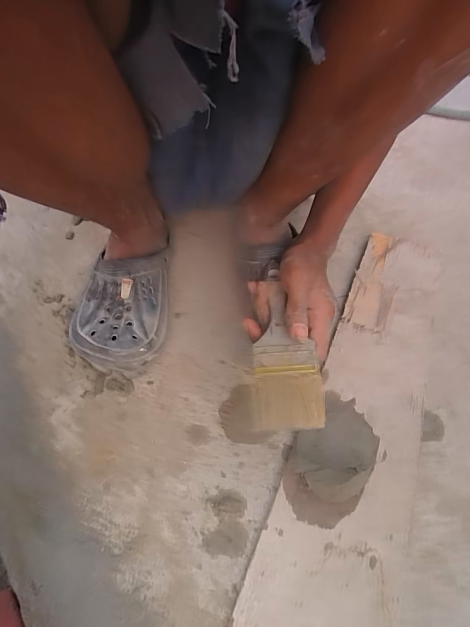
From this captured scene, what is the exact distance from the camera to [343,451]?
0.34m

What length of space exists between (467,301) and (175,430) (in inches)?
15.60

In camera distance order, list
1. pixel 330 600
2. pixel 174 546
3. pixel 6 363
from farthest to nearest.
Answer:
pixel 6 363 → pixel 174 546 → pixel 330 600

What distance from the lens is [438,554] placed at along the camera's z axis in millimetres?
303

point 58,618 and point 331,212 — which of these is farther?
point 331,212

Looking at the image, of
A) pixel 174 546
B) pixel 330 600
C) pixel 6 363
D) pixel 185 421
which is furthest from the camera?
pixel 6 363

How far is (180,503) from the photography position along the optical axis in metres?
0.33

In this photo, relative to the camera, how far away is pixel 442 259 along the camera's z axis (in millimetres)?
492

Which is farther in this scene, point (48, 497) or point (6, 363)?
point (6, 363)

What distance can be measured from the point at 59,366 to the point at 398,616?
39.9 cm

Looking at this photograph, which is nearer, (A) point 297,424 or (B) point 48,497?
(A) point 297,424

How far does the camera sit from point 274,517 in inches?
12.44

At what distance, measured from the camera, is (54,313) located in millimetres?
464

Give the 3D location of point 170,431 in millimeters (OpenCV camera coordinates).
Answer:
(-66, 122, 372)

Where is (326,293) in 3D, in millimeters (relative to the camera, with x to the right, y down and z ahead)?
(89, -19, 351)

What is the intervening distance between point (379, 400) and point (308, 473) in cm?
11.5

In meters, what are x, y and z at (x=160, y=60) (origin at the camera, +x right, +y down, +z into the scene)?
(-0.042, -0.142, 0.201)

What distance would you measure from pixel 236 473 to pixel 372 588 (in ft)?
0.46

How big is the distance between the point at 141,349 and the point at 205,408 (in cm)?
9.4

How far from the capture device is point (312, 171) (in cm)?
33.5

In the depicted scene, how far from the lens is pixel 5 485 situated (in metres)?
0.35

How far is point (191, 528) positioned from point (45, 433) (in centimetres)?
18.1

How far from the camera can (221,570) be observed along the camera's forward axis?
0.985ft
